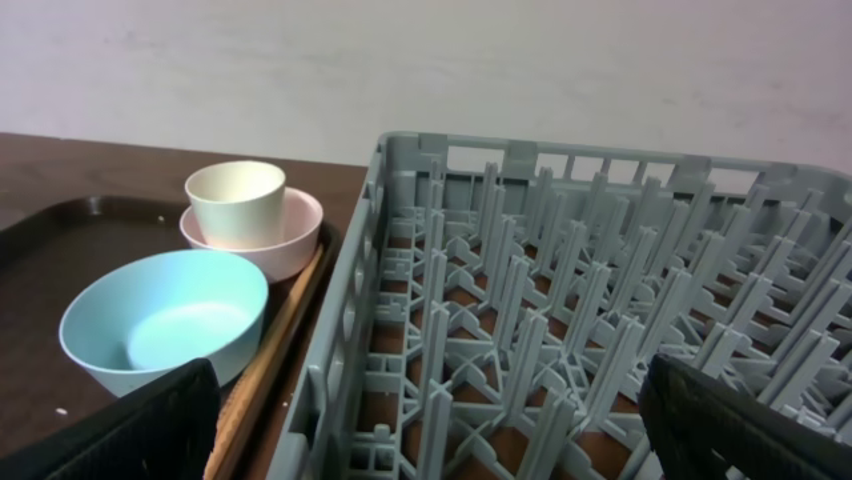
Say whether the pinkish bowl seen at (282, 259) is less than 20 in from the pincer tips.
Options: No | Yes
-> Yes
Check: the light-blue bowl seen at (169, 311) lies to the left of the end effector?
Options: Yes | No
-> Yes
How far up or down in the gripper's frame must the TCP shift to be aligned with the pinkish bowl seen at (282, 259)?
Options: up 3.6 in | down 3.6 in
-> down 3.6 in
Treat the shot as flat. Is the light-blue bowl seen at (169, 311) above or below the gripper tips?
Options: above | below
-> above
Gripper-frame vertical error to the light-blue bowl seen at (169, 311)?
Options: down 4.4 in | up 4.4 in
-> down 4.4 in
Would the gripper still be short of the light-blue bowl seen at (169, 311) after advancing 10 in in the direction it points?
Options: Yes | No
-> No
